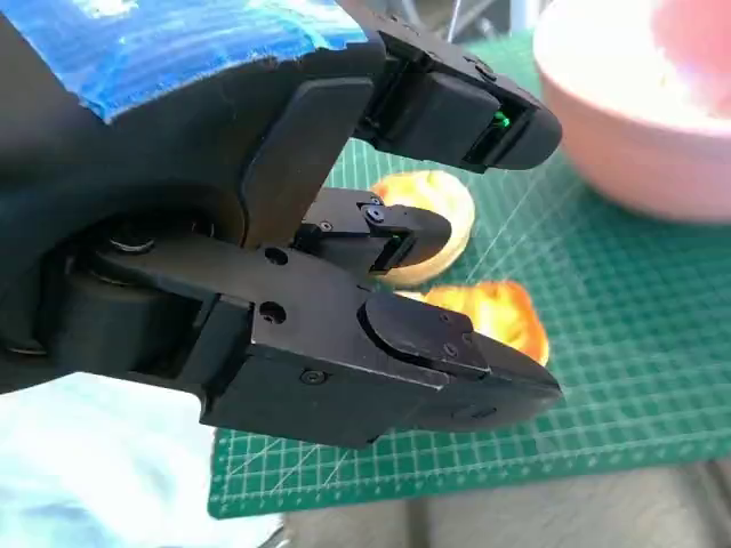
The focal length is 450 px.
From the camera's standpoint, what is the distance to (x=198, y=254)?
6.5cm

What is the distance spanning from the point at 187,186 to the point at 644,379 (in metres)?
0.230

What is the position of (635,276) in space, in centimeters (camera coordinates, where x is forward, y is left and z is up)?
(25.0, -15.3, 0.0)

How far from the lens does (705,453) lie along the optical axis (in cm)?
19.0

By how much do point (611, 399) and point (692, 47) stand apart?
0.869 ft

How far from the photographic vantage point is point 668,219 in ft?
0.798

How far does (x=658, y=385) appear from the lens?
0.212 m

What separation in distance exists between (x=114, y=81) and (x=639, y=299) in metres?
0.263

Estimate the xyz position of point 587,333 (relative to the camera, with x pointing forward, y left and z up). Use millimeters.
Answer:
(236, -119, -30)

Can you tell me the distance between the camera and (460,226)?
0.271m

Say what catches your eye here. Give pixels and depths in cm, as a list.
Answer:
- round bun (459, 217): 26.9 cm
- ridged loaf (497, 321): 20.2 cm

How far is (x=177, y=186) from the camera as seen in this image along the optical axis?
61mm

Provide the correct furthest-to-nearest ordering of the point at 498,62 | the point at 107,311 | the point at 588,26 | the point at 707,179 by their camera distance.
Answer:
1. the point at 498,62
2. the point at 588,26
3. the point at 707,179
4. the point at 107,311

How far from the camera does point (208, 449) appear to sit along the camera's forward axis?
0.805 feet

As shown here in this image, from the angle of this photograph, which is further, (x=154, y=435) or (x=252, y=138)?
(x=154, y=435)

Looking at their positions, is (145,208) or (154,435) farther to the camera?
(154,435)

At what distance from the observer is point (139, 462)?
0.250 meters

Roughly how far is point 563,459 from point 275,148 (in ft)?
0.650
